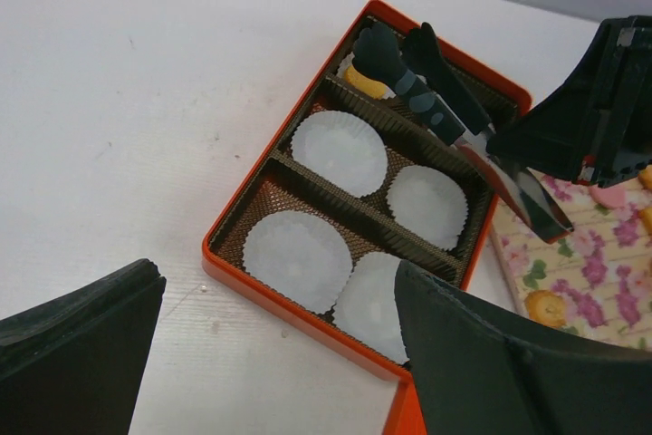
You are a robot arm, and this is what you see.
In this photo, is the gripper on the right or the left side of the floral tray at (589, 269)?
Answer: Left
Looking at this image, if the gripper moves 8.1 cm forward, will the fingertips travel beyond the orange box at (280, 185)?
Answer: No
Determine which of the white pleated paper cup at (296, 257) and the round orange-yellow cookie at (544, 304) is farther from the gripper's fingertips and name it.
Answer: The round orange-yellow cookie
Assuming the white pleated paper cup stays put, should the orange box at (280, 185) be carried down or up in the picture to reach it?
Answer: Down
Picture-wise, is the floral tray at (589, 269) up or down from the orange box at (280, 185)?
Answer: Down
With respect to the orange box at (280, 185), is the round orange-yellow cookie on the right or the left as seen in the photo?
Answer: Right
